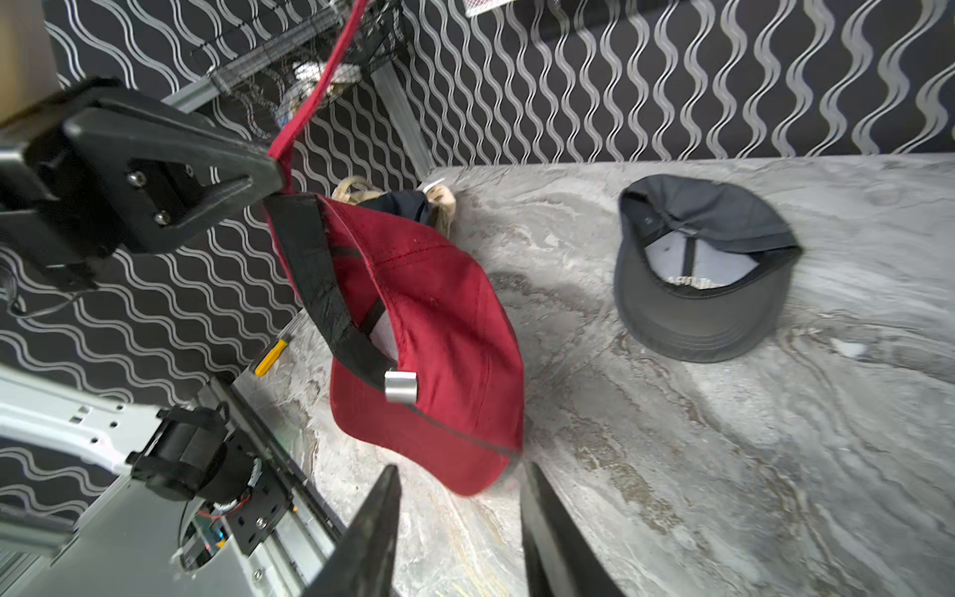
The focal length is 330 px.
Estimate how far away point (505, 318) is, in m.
0.278
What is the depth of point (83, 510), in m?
0.577
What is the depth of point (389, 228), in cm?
23.7
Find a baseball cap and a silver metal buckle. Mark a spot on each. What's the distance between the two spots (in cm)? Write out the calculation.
Baseball cap: pixel (445, 310), depth ≈ 25.8 cm
Silver metal buckle: pixel (400, 387), depth ≈ 23.7 cm
Offset across the image ≈ 5.8 cm
Depth offset = 25.8 - 23.7 = 2.1 cm
Straight-line distance = √(offset across the image² + depth offset²) = √(5.8² + 2.1²) = 6.2 cm
